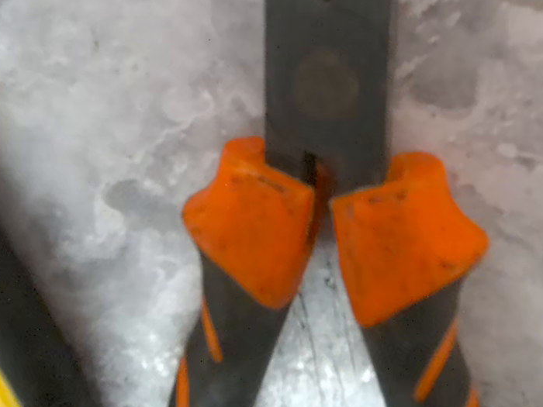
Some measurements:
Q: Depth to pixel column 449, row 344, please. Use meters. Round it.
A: 0.07
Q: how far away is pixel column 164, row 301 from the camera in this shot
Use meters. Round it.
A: 0.10
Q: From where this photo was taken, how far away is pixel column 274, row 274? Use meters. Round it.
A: 0.07
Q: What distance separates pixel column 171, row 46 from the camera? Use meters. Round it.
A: 0.08
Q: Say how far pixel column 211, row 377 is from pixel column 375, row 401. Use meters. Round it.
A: 0.03
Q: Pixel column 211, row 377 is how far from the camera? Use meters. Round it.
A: 0.08
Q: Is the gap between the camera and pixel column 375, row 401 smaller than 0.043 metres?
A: no
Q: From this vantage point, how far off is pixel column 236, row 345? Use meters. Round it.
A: 0.08
